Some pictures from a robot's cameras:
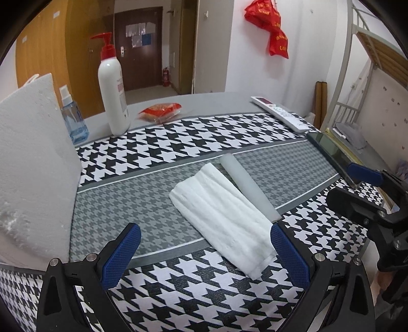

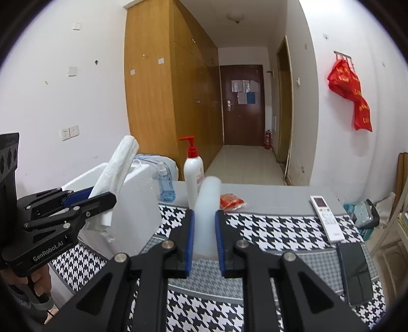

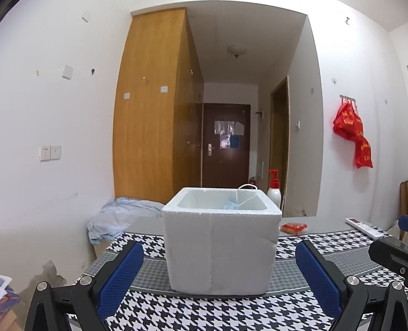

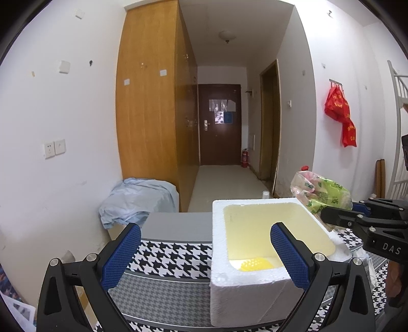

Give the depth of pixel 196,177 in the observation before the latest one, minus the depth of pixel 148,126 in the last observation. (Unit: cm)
200.3 centimetres
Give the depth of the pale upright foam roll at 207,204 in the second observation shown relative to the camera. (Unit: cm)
13.4 centimetres
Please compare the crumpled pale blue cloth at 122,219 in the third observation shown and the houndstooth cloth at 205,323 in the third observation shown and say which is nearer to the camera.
the houndstooth cloth
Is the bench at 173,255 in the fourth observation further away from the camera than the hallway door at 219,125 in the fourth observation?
nope
